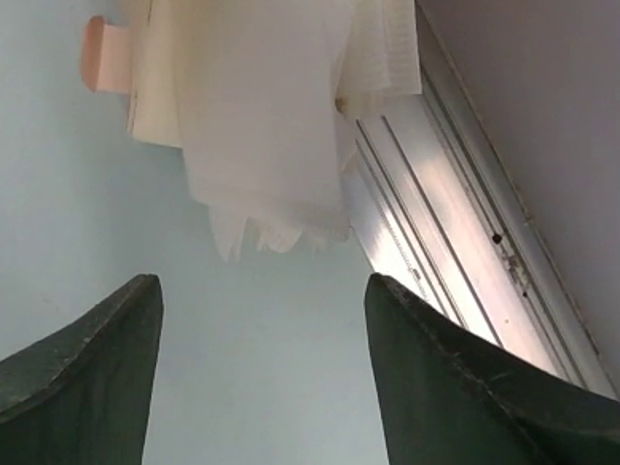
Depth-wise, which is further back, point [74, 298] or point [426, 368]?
point [74, 298]
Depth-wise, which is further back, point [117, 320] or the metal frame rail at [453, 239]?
the metal frame rail at [453, 239]
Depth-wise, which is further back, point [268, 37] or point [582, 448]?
point [268, 37]
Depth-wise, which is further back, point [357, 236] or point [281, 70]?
point [357, 236]
